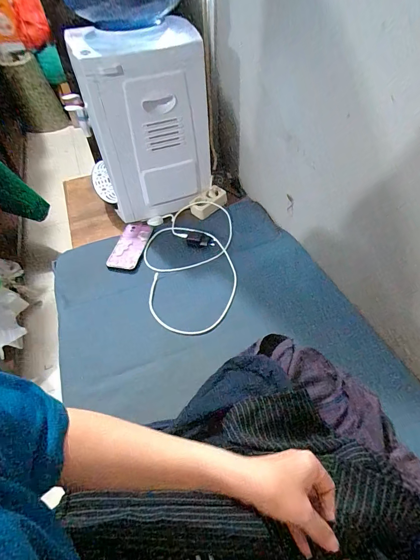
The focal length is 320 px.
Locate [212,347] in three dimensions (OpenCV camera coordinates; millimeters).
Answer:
(4, 135, 638)

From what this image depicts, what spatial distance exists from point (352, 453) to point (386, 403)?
0.396ft

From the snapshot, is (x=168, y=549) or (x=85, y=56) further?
(x=85, y=56)

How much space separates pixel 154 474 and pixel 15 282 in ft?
5.221

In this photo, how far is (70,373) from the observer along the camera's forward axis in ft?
1.941

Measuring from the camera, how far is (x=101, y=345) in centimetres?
62.9

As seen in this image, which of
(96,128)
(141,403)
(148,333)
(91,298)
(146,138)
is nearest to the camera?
(141,403)

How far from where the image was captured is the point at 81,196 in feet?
3.625

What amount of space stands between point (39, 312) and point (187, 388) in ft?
4.567

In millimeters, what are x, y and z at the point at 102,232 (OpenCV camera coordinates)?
(-324, -144, 965)

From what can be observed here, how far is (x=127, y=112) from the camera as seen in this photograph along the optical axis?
2.608 ft

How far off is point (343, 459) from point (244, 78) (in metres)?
0.971

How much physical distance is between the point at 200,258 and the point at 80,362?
0.370m

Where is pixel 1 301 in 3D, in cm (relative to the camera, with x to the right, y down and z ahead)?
(-91.0, 9.2, 139.2)

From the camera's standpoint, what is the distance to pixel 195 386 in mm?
596

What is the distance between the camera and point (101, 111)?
0.834 m

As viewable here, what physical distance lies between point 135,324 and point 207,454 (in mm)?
380

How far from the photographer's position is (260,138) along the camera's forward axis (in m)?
1.085

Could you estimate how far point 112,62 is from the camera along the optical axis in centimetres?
63.1

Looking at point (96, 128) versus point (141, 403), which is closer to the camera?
point (141, 403)

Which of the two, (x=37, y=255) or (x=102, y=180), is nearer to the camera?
(x=102, y=180)

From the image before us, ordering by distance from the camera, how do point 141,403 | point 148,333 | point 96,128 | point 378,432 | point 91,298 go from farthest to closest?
1. point 96,128
2. point 91,298
3. point 148,333
4. point 141,403
5. point 378,432

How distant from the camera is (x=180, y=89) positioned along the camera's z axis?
0.772 m
